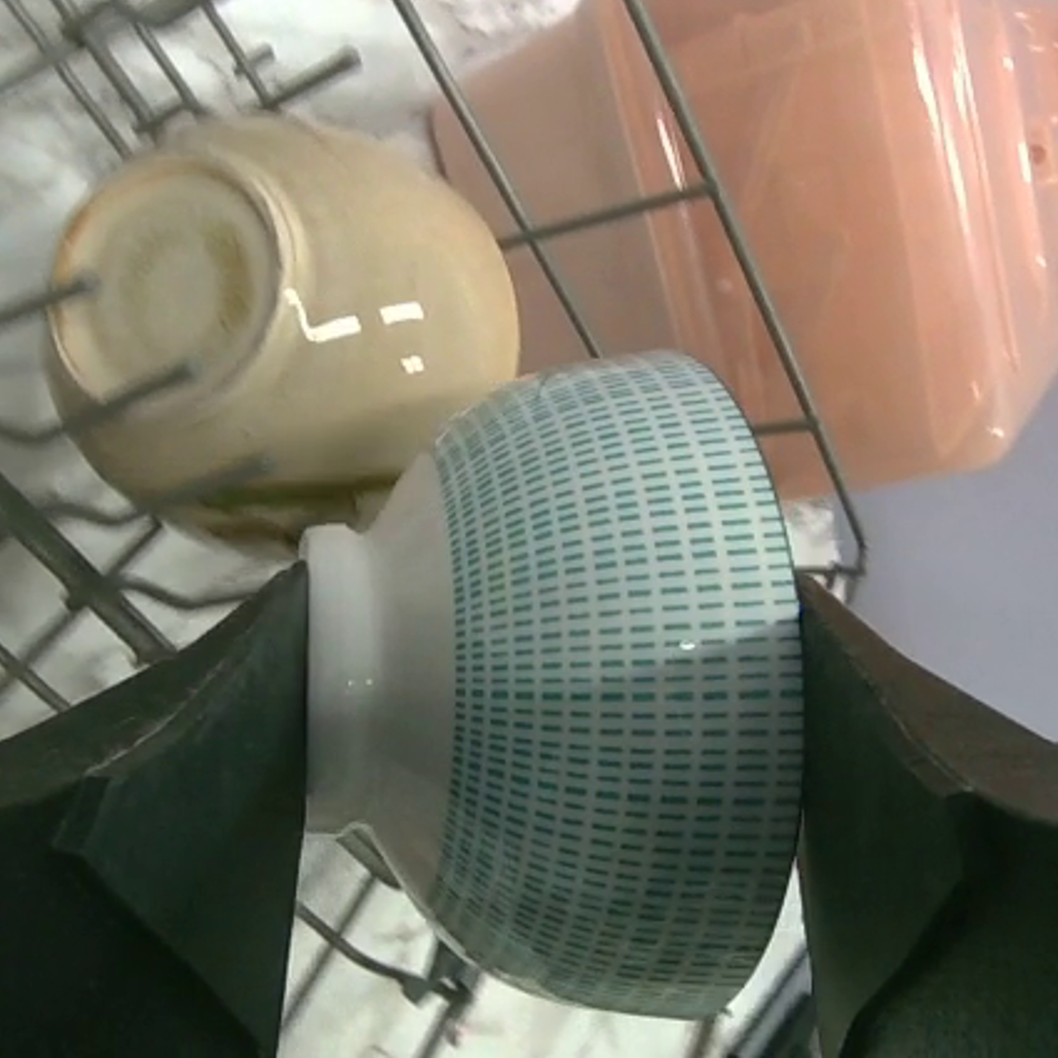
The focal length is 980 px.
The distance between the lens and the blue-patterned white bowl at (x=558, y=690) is 122 mm.
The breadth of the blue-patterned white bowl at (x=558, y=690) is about 64 mm.
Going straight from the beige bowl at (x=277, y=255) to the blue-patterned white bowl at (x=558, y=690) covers 122 mm.
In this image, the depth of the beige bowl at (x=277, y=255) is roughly 199 mm.
